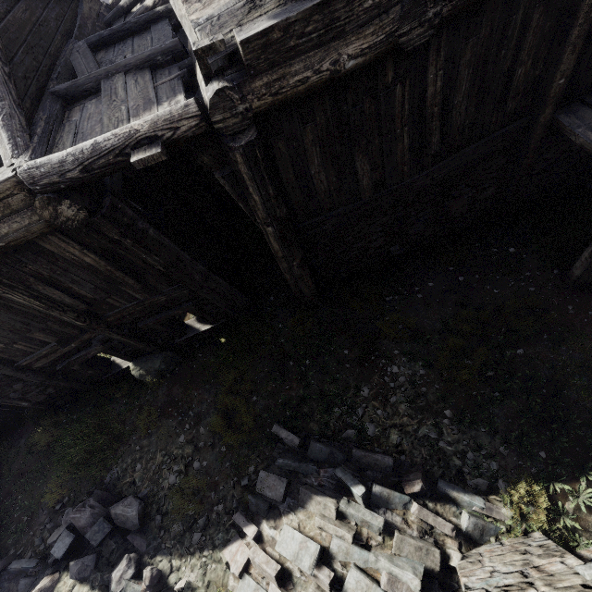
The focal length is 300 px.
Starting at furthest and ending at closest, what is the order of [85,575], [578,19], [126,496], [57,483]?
[57,483], [126,496], [85,575], [578,19]

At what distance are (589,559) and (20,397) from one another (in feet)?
38.9

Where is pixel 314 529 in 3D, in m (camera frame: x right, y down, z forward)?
(0.30, 3.70, 4.70)

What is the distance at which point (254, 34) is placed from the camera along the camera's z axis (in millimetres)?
3328

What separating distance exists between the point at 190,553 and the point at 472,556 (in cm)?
476

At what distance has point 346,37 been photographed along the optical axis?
3.53m

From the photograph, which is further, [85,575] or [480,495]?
[85,575]

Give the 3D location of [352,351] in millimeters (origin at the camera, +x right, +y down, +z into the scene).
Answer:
(1269, 1248, 6602)

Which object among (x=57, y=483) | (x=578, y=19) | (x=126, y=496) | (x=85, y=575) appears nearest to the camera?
(x=578, y=19)

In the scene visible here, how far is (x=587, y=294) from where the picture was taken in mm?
5836

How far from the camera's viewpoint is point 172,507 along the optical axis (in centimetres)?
584

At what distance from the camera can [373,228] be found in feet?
20.3

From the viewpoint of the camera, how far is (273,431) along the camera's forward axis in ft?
19.8

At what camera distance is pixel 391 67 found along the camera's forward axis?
13.0 ft

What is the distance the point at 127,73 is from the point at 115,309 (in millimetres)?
4301

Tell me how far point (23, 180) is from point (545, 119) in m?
8.06

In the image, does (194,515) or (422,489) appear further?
(194,515)

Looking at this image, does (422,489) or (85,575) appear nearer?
(422,489)

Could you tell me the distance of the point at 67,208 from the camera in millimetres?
4137

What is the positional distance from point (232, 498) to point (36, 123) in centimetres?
710

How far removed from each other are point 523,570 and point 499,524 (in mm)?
1375

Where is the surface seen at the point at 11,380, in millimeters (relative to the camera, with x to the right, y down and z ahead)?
(-6813, 2027, 7090)

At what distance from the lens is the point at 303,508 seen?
499cm
